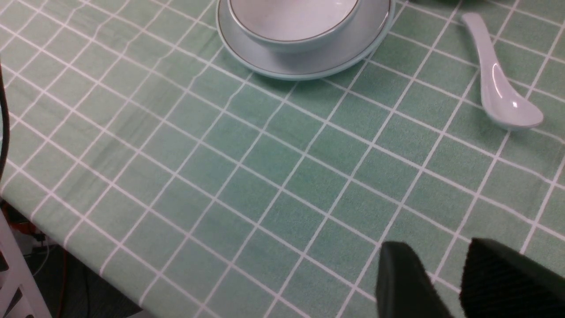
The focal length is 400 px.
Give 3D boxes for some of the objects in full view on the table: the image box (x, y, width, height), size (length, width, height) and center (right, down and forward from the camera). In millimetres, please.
- white ceramic spoon: [462, 13, 81, 117]; [136, 34, 24]; [188, -82, 366] mm

